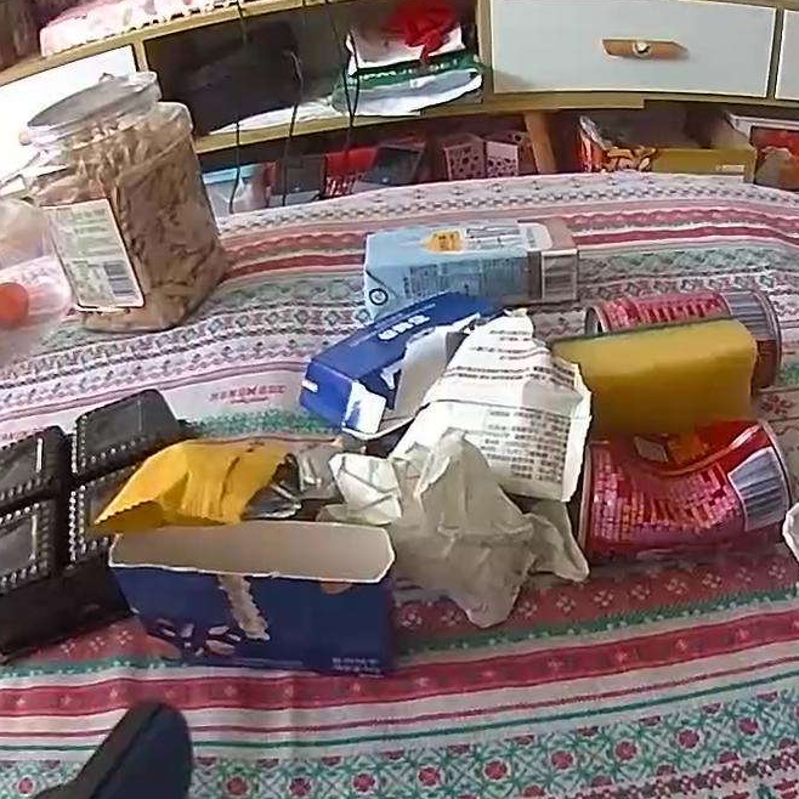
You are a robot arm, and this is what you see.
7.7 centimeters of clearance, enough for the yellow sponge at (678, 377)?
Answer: Yes.
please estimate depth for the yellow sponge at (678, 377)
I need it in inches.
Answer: 11.5 inches.
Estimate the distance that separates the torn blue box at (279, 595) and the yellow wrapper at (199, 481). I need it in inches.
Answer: 1.8 inches.
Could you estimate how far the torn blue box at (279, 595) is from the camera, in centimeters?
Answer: 22.8 centimeters.
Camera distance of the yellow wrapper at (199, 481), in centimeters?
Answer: 23.0 centimeters.
